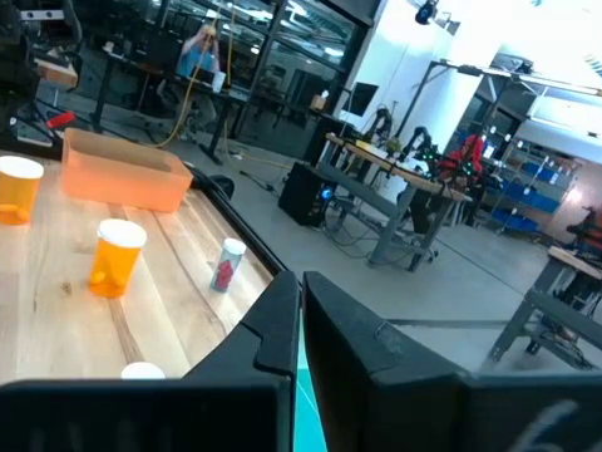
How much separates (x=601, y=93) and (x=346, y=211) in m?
3.23

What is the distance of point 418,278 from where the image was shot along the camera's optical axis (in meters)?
3.70

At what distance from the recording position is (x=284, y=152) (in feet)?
16.70

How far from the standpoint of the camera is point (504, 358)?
9.308 ft

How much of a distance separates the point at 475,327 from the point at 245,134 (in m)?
3.23

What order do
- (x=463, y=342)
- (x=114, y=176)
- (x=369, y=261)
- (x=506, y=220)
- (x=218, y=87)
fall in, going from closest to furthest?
(x=114, y=176) < (x=463, y=342) < (x=369, y=261) < (x=218, y=87) < (x=506, y=220)

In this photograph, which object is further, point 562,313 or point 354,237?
point 354,237

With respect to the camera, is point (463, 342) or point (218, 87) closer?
point (463, 342)

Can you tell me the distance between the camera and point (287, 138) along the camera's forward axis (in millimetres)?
5035

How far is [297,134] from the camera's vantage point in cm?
505.0

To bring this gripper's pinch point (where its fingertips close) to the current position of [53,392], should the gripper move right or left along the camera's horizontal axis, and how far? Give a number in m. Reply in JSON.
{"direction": "left", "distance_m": 0.023}

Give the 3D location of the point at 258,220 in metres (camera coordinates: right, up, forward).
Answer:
(-0.361, 0.050, 3.425)

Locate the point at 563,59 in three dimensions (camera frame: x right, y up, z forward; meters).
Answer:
(2.900, 1.845, 4.714)

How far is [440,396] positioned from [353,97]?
4.47 meters

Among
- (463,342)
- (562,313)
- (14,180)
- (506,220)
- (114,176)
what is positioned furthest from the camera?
(506,220)

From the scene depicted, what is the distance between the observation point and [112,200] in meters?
0.58

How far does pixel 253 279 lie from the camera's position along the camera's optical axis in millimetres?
549

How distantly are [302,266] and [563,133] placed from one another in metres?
4.12

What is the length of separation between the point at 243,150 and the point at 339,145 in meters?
1.55

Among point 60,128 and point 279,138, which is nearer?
point 60,128

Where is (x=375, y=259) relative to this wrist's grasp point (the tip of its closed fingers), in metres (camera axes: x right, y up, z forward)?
(0.610, -0.257, 3.362)

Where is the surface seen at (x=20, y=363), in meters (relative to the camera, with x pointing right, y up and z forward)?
(-0.200, -0.098, 0.274)

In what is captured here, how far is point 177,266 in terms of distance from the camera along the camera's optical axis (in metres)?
0.49

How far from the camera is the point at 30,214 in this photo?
0.46m

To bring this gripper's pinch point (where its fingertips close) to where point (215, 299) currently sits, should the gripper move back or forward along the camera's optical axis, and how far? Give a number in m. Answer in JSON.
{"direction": "forward", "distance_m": 0.351}

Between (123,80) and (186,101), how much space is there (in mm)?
692

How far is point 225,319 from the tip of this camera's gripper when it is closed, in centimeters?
34.4
